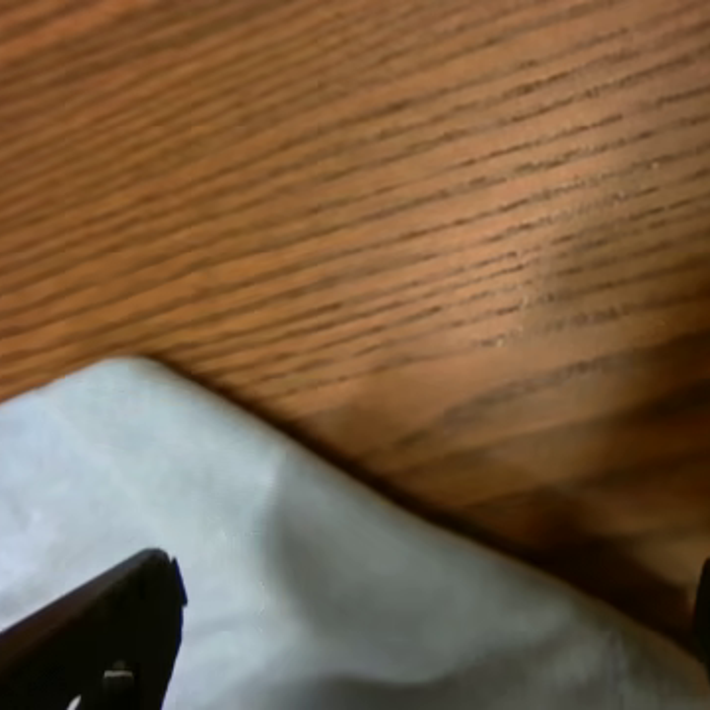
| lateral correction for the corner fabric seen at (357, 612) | left |
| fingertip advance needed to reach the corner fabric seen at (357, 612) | 0.026 metres |
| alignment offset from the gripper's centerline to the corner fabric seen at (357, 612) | left: 0.017 metres, down: 0.032 metres |
